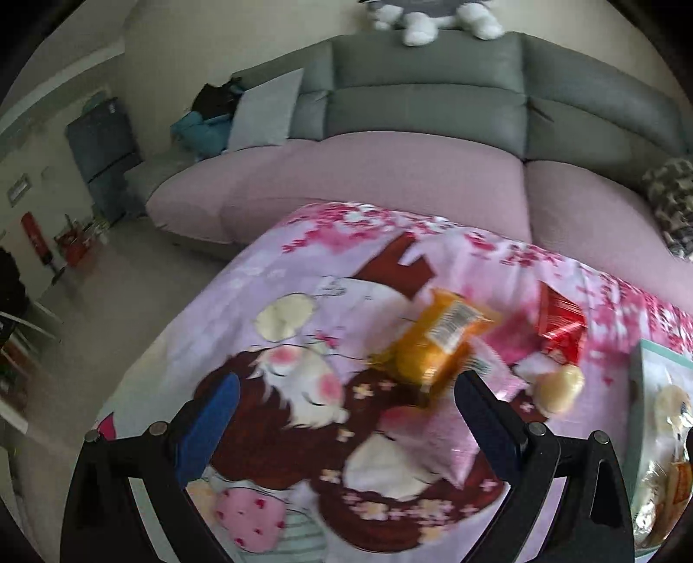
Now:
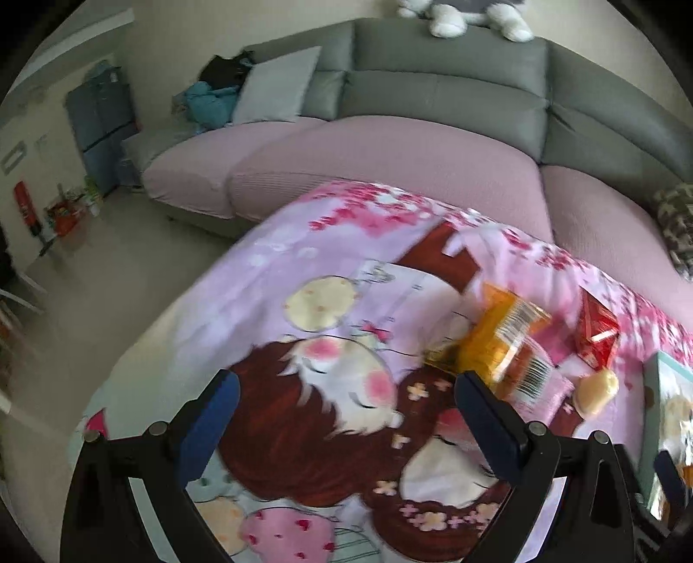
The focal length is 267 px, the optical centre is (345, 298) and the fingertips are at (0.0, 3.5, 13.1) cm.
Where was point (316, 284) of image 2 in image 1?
[281, 301]
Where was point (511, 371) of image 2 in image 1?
[447, 371]
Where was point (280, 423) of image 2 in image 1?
[245, 418]
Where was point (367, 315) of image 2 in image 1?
[321, 325]
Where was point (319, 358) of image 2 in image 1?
[279, 364]
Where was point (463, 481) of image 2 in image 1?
[404, 475]
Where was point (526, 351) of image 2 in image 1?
[466, 350]
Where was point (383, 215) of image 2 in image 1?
[348, 233]
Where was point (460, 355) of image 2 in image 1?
[395, 357]
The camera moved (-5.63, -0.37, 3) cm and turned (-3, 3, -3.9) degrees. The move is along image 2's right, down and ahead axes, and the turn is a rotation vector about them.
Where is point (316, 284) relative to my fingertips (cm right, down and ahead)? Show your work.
Match in image 1: (281, 301)
Lens distortion: small
With the camera's turn undone = (281, 301) rotated by (3, -3, 3.9) degrees = (266, 282)
Shift in x = 266 - 316 = -50 px
Pixels from centre = 266 - 345 = -79 px
Depth = (focal length * move right - pixels from centre * move ahead) / shift = (267 * (-5.63) - (-79) * 3) / (-50) = (-1503.21 - (-237)) / (-50) = -1266.21 / (-50) = 25.3 cm
Right of the camera = (x - centre x) * depth / focal length = (316 - 345) * 25.3 / 267 = -2.7 cm
Down from the camera = (y - centre y) * depth / focal length = (284 - 298) * 25.3 / 267 = -1.3 cm
From the fingertips = (right, down, depth) - fingertips = (-2.7, -1.3, 25.3) - (0.0, 3.5, 13.1) = (-2.7, -4.8, 12.2) cm
Between the fingers? no
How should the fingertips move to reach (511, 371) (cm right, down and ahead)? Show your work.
Match in image 1: (447, 371)
Lens distortion: too large to triangulate
Estimated depth ~ 16.1 cm
Right of the camera ~ 12.1 cm
Down from the camera ~ 5.3 cm
From the fingertips = (right, down, depth) - fingertips = (12.1, 5.3, 16.1) - (0.0, 3.5, 13.1) = (12.1, 1.8, 3.0) cm
Between the fingers? no
